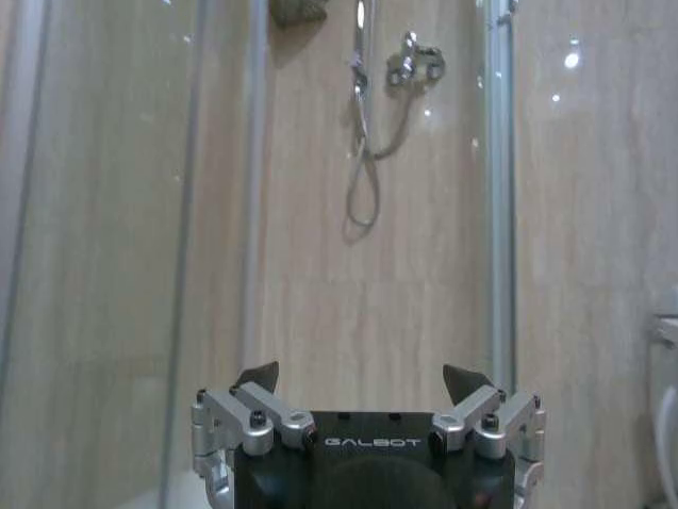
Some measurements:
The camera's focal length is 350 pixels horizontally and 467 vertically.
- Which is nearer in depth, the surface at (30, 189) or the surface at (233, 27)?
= surface at (30, 189)
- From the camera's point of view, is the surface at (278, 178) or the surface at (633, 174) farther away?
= surface at (278, 178)
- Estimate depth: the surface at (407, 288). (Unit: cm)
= 121.0
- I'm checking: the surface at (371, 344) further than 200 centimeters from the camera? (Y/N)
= N.
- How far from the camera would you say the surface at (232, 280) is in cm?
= 117.3
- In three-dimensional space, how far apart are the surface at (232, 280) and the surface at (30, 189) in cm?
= 61.2
